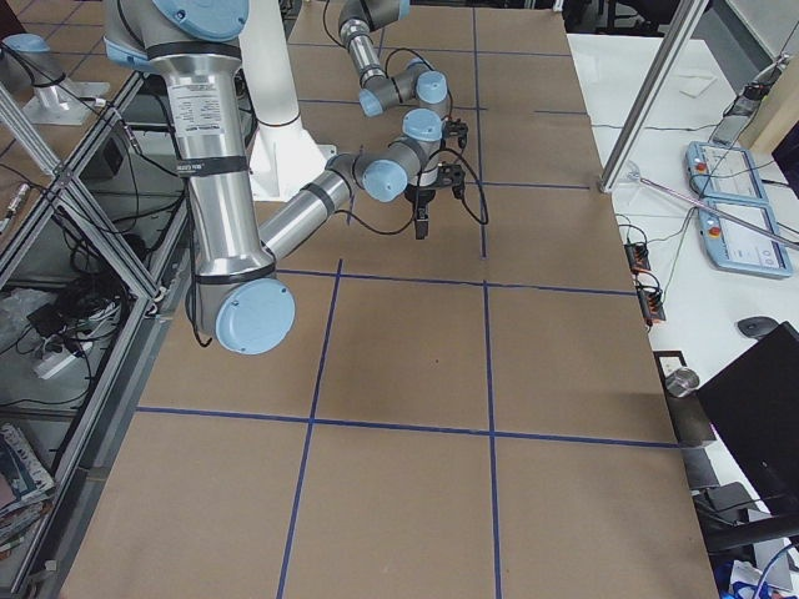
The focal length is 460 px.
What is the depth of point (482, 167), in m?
1.508
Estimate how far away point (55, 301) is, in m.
2.029
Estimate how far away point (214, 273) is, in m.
0.641
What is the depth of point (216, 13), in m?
0.550
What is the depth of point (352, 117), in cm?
165.8
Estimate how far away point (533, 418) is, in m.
1.028
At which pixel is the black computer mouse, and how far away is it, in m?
(758, 327), 1.256 m
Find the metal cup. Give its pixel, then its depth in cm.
(679, 382), 108.6 cm
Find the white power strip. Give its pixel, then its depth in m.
(50, 366), 1.871 m
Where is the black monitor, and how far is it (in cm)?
(750, 409), 86.0 cm
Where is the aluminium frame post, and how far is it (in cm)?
(687, 19), 101.5 cm
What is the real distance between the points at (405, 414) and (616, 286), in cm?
66.8
